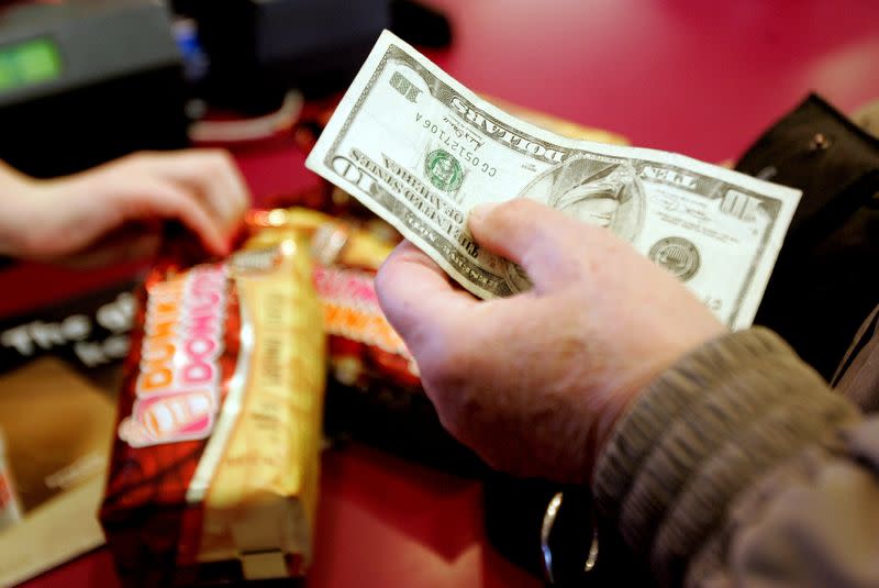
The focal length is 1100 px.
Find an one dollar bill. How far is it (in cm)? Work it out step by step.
Location: (512, 158)
Endpoints: (327, 128), (776, 251)
Size in the image = √((776 - 327)² + (251 - 128)²) = 466 px
Real size ≈ 14.3 cm
Distance from the camera = focal length · real size / size in the image = 1100 · 14.3 / 466 = 33.8 cm
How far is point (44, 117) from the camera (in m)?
0.478
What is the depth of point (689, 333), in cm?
27.8
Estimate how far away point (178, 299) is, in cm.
38.8
